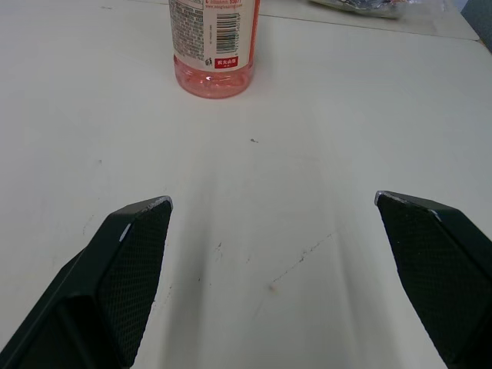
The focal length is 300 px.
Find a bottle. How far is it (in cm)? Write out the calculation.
Position in the image: (214, 31)
Opposite edges: (174, 49), (254, 49)
Span in the image = 254 - 174 = 80 px
Physical span ≈ 5.5 cm
Distance from the camera = focal length × physical span / span in the image = 300 × 5.5 / 80 = 20.6 cm
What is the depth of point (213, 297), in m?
0.141
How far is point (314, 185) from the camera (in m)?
0.185
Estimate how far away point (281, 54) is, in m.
0.270
